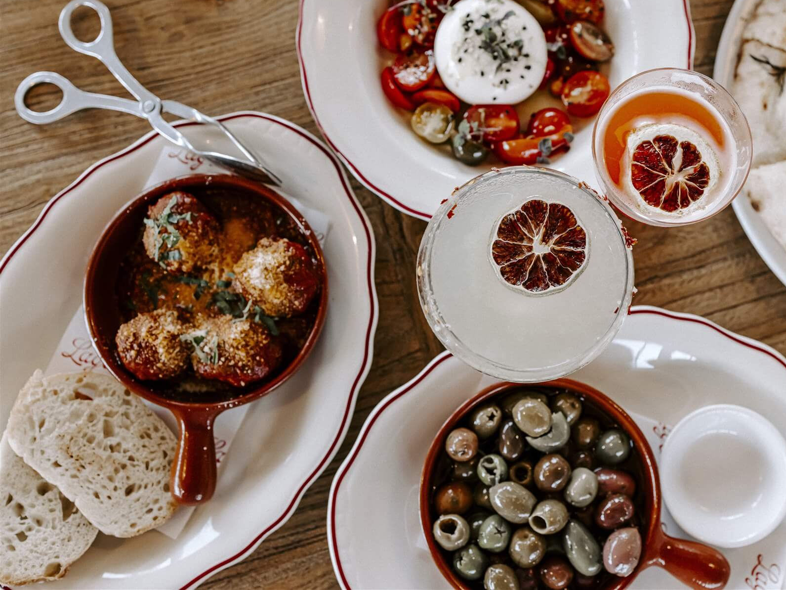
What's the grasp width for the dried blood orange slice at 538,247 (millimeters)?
51 mm.

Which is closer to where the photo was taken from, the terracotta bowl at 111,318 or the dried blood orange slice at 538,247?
The dried blood orange slice.

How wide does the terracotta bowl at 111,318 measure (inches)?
5.4 in.

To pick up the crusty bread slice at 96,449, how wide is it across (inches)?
2.9 in.

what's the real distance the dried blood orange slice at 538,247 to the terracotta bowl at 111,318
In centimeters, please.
27.6 cm.

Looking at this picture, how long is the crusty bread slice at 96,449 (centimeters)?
11.8 cm.

